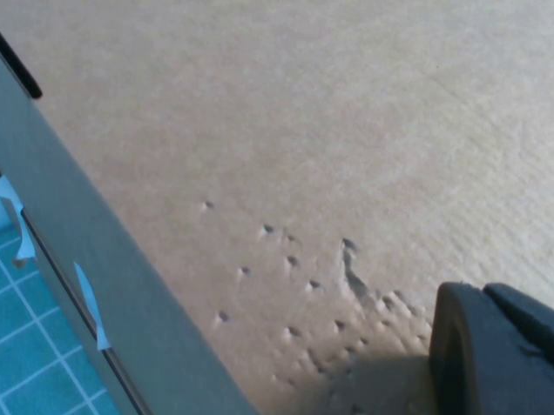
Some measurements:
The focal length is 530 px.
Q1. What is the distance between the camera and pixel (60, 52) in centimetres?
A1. 15.8 cm

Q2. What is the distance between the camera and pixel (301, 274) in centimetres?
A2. 12.5 cm

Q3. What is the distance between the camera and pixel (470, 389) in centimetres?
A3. 7.8 cm

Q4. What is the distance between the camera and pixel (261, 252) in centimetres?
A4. 12.7 cm

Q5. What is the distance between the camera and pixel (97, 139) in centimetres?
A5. 14.1 cm

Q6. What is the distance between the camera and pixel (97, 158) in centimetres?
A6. 13.7 cm

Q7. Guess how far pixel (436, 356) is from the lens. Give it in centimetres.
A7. 11.4 cm

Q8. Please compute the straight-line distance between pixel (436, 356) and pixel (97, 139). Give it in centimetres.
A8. 10.0 cm

